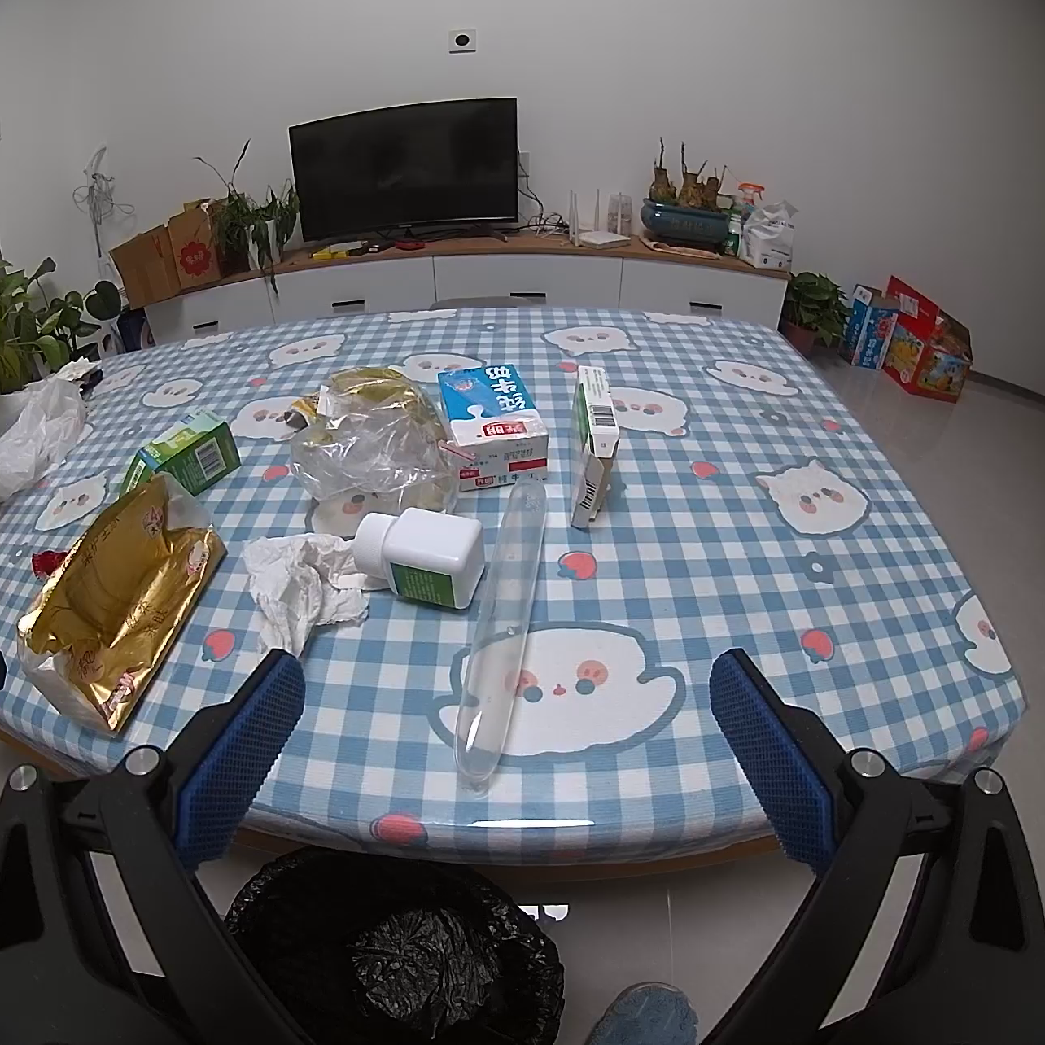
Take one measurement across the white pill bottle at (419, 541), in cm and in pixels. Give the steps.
True size ≈ 5.2 cm
Edges: (407, 600), (426, 510)
Apparent size = √((426 - 407)² + (600 - 510)²) = 92 px
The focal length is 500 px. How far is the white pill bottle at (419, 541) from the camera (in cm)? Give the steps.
Depth = focal length × true size / apparent size = 500 × 5.2 / 92 = 28.3 cm
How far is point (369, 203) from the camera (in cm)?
133.5
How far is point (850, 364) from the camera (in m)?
1.65
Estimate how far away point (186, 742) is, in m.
0.07
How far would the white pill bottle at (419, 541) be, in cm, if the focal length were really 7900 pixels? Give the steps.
Depth = focal length × true size / apparent size = 7900 × 5.2 / 92 = 446.5 cm
